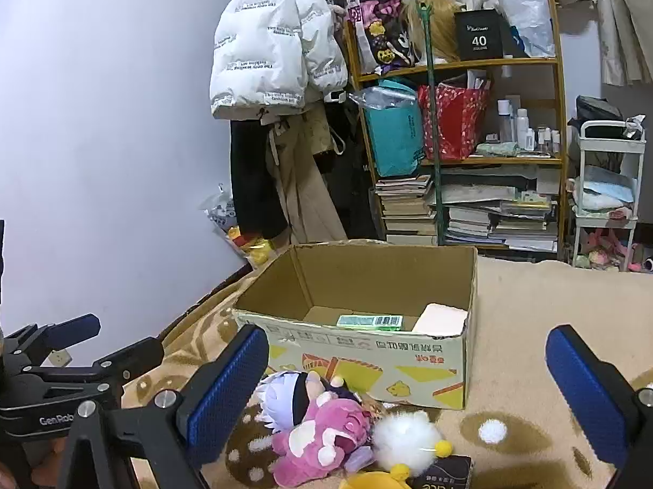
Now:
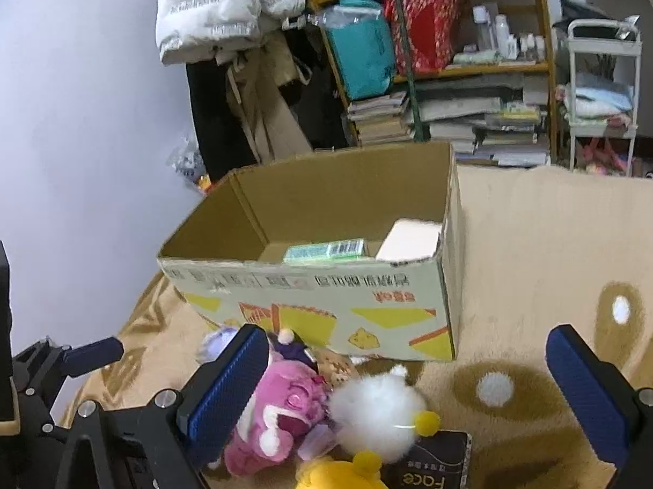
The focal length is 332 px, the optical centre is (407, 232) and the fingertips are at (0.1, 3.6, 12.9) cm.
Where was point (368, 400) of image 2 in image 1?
[402, 430]
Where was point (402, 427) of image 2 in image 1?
[425, 449]
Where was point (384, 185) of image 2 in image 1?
[421, 276]
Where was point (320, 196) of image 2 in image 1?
[366, 276]
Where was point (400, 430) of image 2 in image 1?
[424, 452]
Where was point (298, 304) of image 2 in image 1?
[355, 359]
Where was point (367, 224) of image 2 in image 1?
[403, 303]
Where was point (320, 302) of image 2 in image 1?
[373, 359]
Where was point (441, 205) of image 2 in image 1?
[466, 298]
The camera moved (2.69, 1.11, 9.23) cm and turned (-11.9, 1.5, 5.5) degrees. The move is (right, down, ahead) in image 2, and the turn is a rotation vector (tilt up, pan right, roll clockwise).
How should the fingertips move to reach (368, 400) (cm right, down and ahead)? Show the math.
In image 1: (402, 430)
Lens distortion: too large to triangulate
Depth by eye: about 18.3 cm
Right of the camera: about -2.4 cm
Down from the camera: about 10.3 cm
From the fingertips = (right, down, depth) - fingertips = (-2.4, 10.3, 18.3) - (0.1, 3.6, 12.9) = (-2.5, 6.7, 5.4) cm
Would the fingertips close on that exact spot? no
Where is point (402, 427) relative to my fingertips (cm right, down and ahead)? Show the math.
In image 1: (425, 449)
Lens distortion: too large to triangulate
Depth by eye: about 17.3 cm
Right of the camera: about -0.3 cm
Down from the camera: about 11.6 cm
From the fingertips = (right, down, depth) - fingertips = (-0.3, 11.6, 17.3) - (0.1, 3.6, 12.9) = (-0.4, 8.0, 4.4) cm
Would the fingertips close on that exact spot? no
